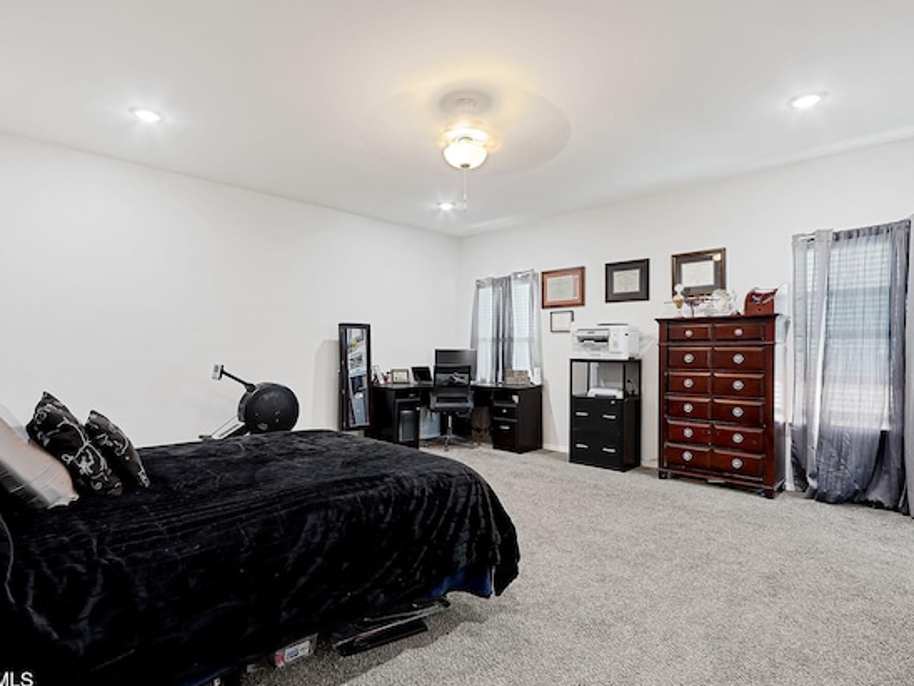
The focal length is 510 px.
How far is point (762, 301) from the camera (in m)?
4.402
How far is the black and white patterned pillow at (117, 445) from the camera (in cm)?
210.5
